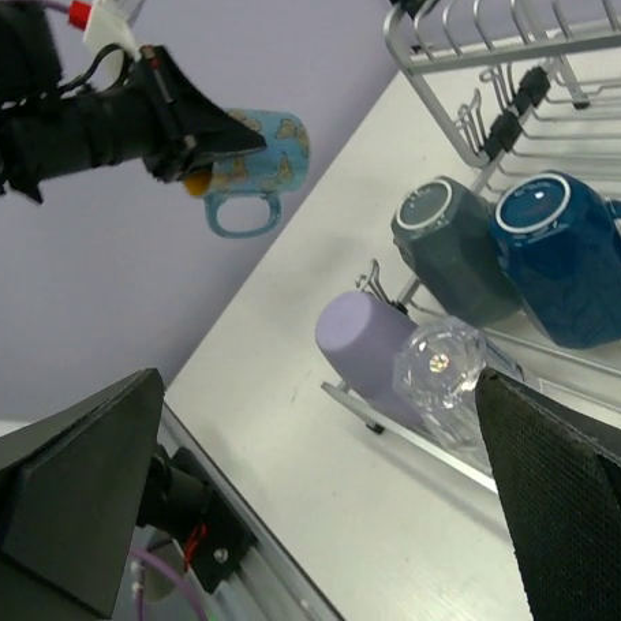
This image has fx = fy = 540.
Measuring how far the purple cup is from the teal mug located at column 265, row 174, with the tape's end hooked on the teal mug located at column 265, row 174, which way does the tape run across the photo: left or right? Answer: right
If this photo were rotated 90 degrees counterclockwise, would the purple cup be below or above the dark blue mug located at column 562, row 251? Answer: below
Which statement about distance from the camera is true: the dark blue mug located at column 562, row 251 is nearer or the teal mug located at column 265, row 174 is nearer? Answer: the dark blue mug is nearer
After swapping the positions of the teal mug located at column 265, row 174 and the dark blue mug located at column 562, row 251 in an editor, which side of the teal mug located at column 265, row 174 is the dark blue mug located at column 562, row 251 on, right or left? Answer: left
